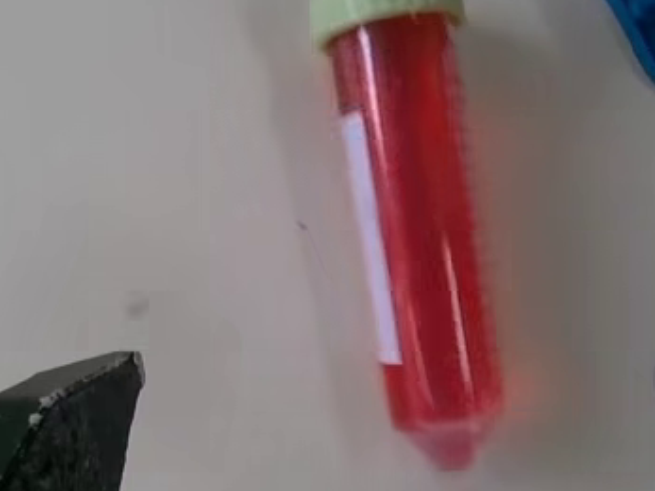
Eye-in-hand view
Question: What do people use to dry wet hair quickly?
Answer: a hair dryer

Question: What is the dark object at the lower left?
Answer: It looks like a black gripper finger with a worn edge.

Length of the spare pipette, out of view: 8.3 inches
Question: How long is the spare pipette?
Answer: 8.3 inches

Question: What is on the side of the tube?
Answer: a white label

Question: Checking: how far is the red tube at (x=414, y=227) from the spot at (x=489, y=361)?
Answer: approximately 3.7 centimetres

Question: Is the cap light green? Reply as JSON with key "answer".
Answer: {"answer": "yes"}

